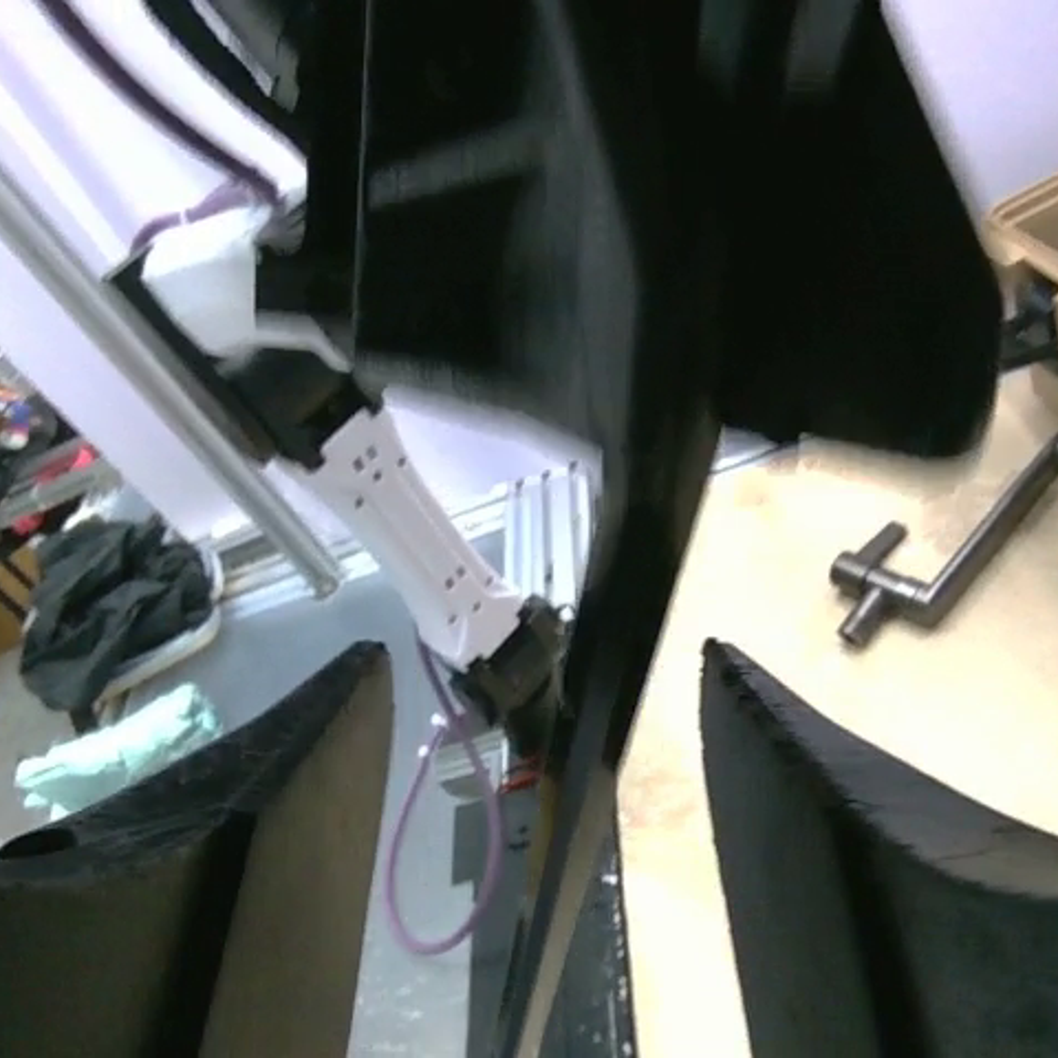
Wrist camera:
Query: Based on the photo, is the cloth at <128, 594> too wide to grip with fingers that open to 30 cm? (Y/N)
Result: N
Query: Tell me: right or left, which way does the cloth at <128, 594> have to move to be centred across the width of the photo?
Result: Right
